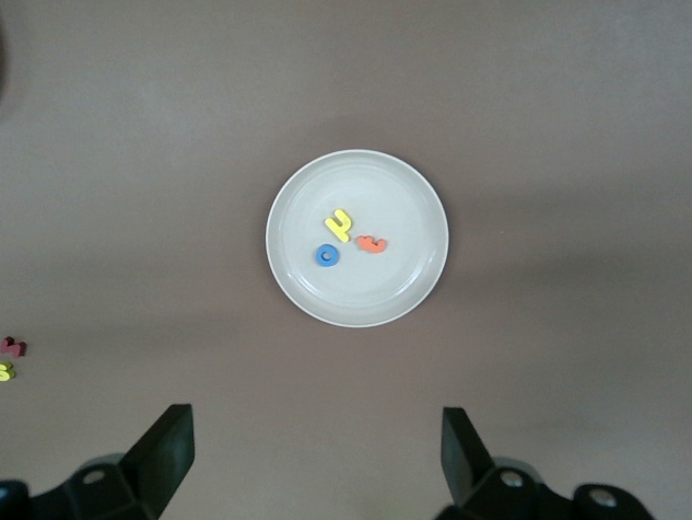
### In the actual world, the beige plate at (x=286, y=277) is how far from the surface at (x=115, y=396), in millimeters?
~298 mm

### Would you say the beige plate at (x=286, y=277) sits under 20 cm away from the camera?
no

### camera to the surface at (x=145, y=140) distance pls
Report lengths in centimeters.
~46.6 cm

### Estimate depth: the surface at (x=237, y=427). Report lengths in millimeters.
~562 mm

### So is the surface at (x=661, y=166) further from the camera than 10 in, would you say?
yes

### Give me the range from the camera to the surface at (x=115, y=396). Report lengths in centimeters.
~55.9 cm

